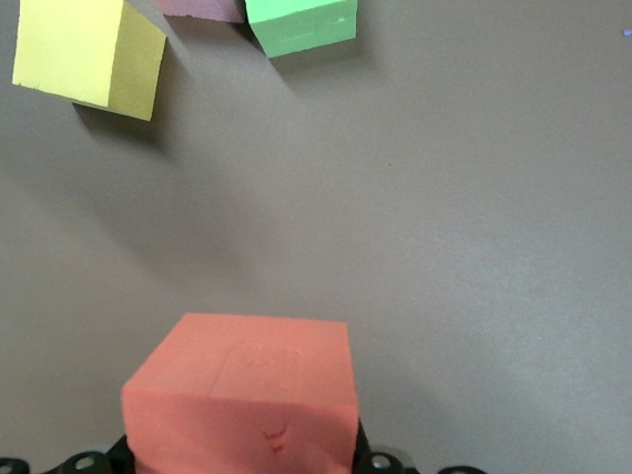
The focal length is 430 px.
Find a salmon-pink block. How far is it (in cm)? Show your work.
Pixel: (241, 407)
Endpoints: (125, 423), (357, 423)
Size in the image = 357 − 125 = 232 px
Actual size ≈ 6.1 cm
Depth = focal length × actual size / size in the image = 430 × 6.1 / 232 = 11.3 cm
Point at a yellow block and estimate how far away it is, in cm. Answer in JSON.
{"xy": [91, 52], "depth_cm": 24.9}
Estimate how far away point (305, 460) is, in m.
0.11
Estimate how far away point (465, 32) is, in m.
0.28
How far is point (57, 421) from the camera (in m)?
0.37
